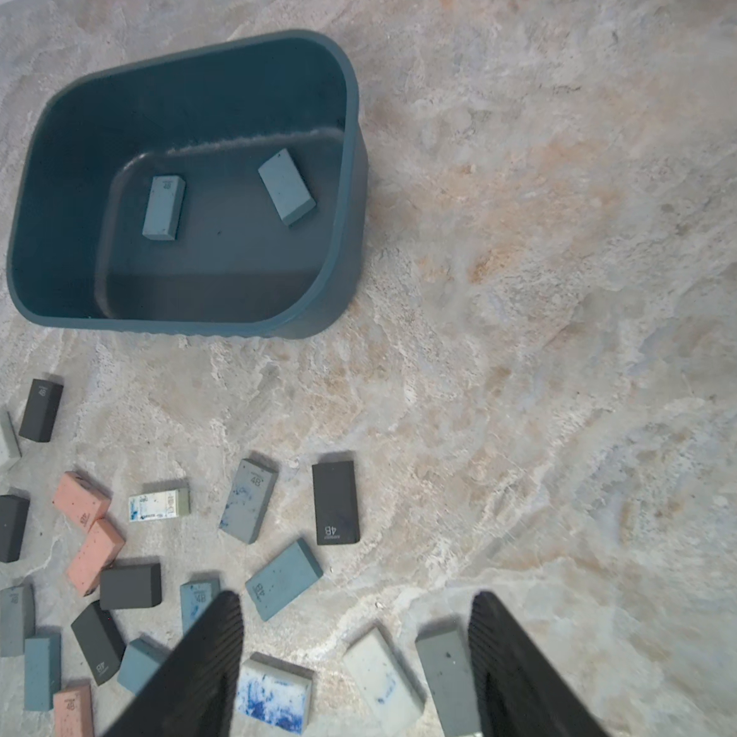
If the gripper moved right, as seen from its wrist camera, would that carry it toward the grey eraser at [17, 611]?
no
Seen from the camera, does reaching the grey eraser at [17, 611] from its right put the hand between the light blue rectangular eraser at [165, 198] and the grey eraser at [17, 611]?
yes
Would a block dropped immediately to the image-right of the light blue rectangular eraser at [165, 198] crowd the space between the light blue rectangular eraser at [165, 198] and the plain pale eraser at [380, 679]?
yes
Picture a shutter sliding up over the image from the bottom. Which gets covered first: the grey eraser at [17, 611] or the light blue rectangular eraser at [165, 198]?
the grey eraser
